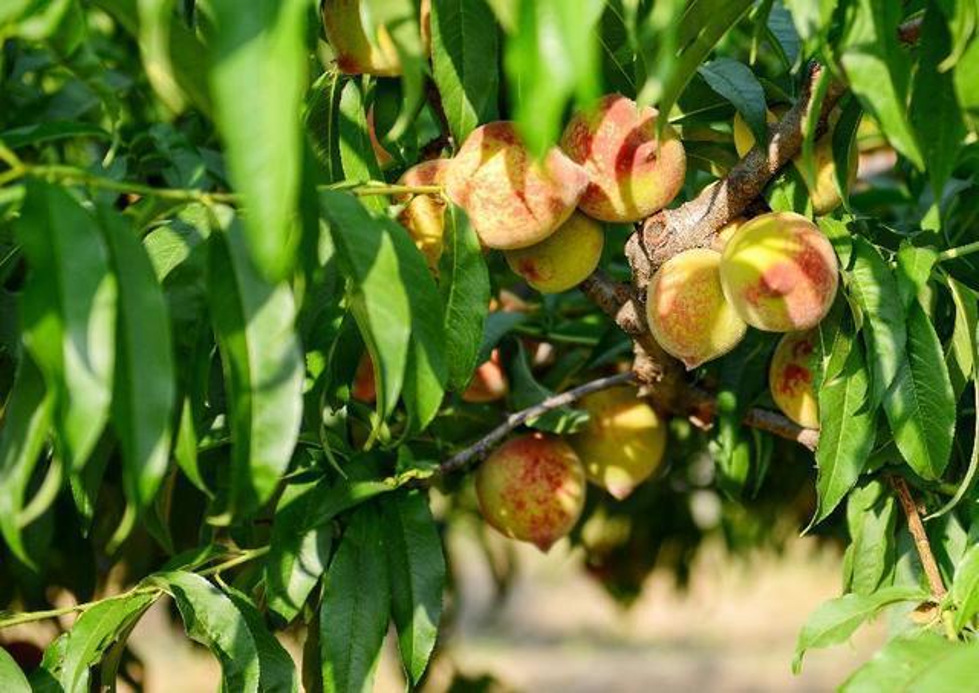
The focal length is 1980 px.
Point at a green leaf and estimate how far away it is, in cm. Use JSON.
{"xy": [139, 364], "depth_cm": 80.2}
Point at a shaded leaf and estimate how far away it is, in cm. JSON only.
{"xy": [254, 369], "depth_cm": 83.2}
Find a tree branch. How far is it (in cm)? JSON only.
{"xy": [727, 188], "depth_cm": 107.8}
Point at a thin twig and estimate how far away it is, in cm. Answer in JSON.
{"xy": [525, 416], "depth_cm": 119.0}
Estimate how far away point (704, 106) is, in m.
1.116
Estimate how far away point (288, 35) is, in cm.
76.1
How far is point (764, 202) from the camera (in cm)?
109.6
